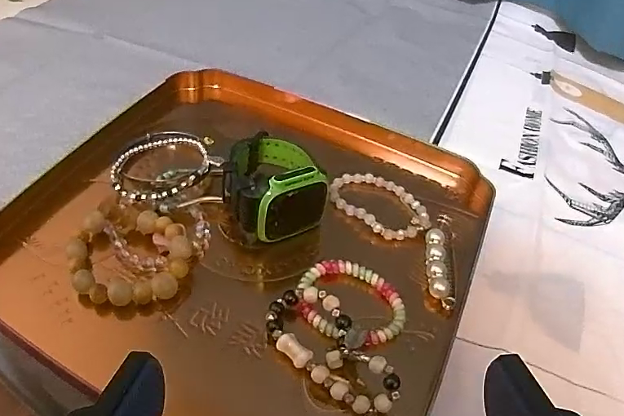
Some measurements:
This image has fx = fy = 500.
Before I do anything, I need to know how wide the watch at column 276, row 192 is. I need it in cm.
5.5 centimeters.
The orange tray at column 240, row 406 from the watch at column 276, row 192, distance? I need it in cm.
10.8 centimeters.
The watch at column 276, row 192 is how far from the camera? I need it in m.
0.256 meters.
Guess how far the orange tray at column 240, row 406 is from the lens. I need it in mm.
209 millimeters.
